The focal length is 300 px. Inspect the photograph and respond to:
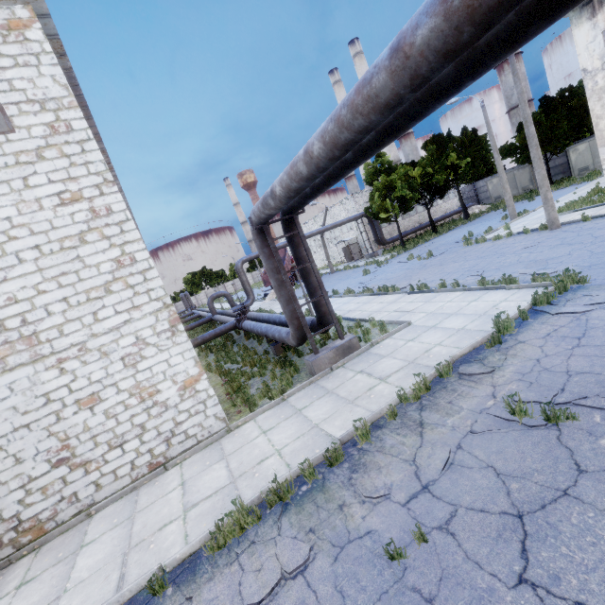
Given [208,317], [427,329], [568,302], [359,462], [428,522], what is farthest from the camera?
[208,317]

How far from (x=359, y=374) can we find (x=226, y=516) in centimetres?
473

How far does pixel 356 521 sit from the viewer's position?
4152 millimetres

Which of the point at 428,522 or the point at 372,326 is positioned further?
the point at 372,326

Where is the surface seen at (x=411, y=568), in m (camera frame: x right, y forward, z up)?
(1.21, 3.35, -2.95)

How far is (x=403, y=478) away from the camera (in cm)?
451

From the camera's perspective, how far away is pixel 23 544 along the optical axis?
262 inches

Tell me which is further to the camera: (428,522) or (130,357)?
(130,357)

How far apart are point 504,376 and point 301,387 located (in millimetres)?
5021

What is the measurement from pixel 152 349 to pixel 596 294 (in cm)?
1117

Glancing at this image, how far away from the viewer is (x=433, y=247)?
25469 mm

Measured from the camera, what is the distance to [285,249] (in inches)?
1642

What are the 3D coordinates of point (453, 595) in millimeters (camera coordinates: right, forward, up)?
(1492, 2994, -2896)

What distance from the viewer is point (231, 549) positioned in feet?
14.8

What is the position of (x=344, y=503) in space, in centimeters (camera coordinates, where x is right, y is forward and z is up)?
(63, 451, -299)

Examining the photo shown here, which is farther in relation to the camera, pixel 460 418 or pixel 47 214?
pixel 47 214

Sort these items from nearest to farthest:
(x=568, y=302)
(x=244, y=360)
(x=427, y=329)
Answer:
(x=568, y=302)
(x=427, y=329)
(x=244, y=360)

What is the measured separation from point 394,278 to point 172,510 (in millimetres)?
16662

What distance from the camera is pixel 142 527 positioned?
226 inches

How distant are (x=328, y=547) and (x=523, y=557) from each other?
7.16 feet

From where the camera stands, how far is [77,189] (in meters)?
7.11

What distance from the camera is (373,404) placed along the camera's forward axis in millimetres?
6695

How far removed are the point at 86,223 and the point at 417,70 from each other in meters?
7.53
